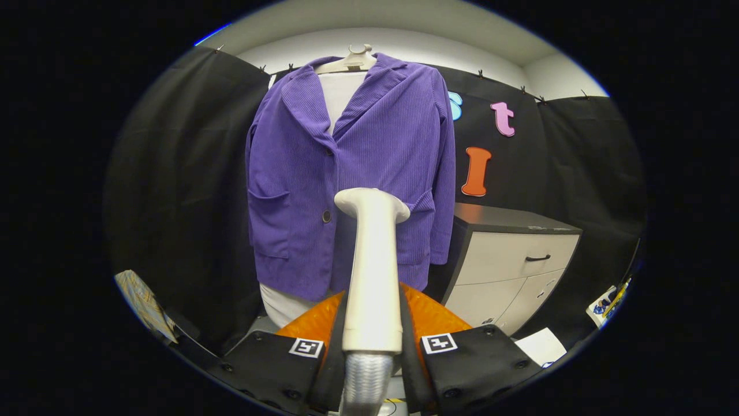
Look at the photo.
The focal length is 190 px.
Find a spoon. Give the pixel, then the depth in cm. I don't see a spoon.
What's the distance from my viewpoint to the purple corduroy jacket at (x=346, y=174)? Somewhere near 30.9 cm.
